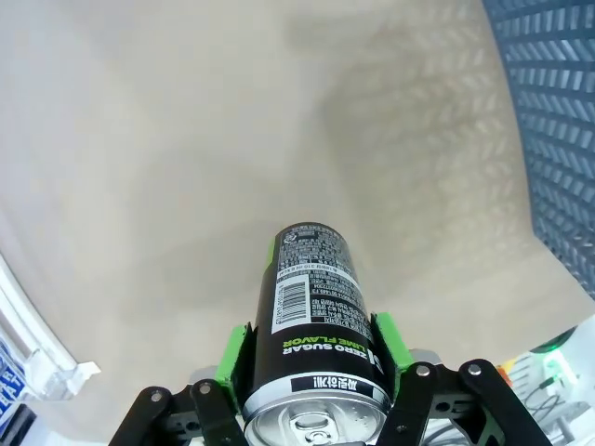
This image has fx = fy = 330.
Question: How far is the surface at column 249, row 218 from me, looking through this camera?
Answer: 10 inches

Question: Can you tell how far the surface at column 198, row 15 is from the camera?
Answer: 7 inches

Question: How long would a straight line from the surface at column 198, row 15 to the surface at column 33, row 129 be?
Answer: 7 inches

